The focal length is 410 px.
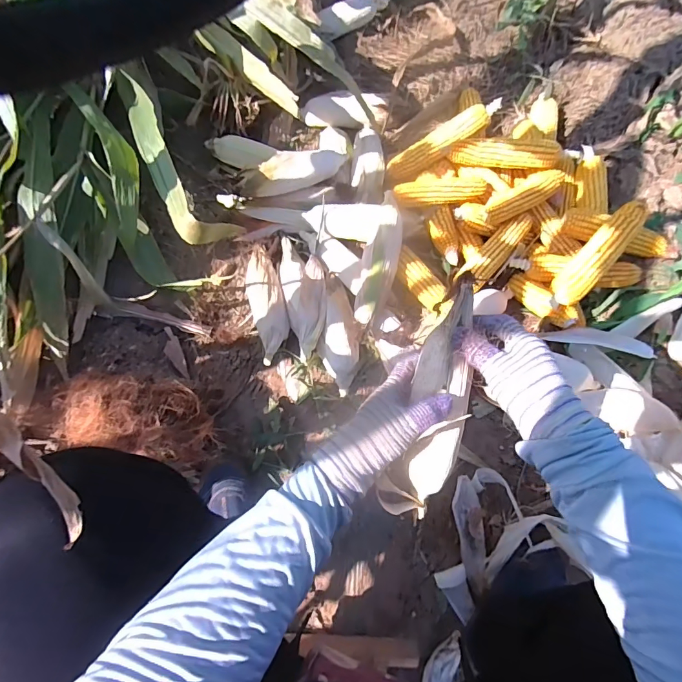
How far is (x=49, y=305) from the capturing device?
0.677m

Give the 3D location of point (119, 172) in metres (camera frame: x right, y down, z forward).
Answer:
(-0.368, -0.280, 0.678)

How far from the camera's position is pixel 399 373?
1.322 ft

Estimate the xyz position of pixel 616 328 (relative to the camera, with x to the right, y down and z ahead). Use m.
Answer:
(0.464, -0.021, 0.686)

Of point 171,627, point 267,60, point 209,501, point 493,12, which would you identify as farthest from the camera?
point 493,12

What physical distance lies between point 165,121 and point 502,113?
713mm

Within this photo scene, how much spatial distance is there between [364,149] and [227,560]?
0.774 m

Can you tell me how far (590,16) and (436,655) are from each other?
4.147 ft

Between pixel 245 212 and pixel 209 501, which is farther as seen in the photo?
pixel 245 212

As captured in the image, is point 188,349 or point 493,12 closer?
point 188,349

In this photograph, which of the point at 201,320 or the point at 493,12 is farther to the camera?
the point at 493,12

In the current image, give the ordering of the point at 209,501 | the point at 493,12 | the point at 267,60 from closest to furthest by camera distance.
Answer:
the point at 209,501, the point at 267,60, the point at 493,12

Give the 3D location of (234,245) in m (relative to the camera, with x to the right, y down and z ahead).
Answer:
(-0.218, -0.195, 0.836)

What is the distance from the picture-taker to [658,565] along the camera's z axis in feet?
0.819

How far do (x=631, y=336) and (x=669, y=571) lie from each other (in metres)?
0.537

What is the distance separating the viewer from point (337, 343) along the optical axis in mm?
726

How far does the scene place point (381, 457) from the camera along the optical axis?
351 mm

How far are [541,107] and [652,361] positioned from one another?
567mm

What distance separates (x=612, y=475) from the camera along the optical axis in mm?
272

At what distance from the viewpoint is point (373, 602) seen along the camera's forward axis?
0.622 meters

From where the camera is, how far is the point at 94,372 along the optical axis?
0.641 metres

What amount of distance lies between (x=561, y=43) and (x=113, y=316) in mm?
1104

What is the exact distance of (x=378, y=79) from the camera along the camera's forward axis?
36.25 inches
